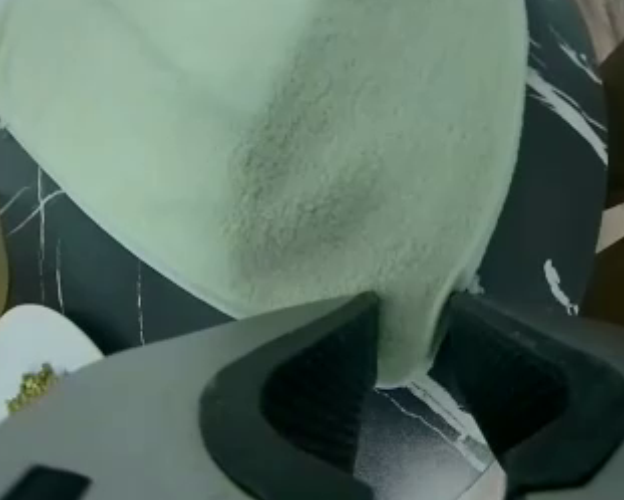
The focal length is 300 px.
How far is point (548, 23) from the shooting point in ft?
0.356

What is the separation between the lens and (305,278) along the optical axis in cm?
12.4

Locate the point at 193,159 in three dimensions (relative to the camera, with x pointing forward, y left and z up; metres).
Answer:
(0.138, 0.056, 0.038)

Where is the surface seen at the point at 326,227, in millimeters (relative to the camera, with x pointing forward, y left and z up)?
(121, -5, 8)

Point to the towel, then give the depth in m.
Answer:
[344, 125], 0.119 m

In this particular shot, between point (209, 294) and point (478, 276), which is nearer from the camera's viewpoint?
point (478, 276)

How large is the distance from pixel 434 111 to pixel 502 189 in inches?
1.79

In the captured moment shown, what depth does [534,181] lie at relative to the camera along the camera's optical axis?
0.106 meters

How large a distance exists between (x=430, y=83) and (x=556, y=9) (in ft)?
0.418

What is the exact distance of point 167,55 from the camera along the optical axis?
0.146 m

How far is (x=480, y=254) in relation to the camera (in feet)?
0.338

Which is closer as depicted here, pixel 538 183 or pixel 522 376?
pixel 522 376

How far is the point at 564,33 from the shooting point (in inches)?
4.14

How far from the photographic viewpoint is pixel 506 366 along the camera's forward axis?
0.070 m

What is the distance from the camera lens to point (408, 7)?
113 mm

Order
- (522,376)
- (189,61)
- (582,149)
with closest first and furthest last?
(522,376) < (582,149) < (189,61)

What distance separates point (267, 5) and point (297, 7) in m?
0.019

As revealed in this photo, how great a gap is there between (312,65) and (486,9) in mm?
98
